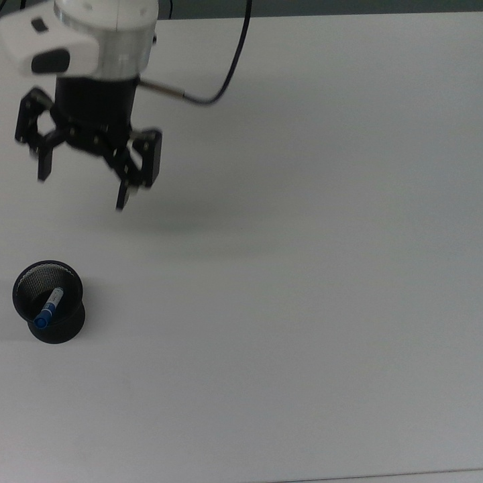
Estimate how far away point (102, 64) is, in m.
0.49
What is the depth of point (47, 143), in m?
0.60
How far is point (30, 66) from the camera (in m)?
0.48
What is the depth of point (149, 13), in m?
0.48
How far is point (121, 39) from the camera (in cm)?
48.2
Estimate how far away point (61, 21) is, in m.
0.48
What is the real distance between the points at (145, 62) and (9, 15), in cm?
12.0
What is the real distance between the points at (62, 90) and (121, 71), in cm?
6.3
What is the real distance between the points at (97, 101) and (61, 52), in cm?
6.3
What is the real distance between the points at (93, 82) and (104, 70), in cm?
2.3
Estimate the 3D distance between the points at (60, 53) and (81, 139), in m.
0.13
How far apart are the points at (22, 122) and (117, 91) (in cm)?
12.5
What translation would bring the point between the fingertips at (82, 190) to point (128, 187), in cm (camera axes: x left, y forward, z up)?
-5.3, -4.1, 0.0
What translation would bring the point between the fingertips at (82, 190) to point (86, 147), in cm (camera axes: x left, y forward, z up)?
-1.2, -5.7, 3.8
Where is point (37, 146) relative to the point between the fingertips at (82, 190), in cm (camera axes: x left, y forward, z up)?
4.1, -3.9, 4.2
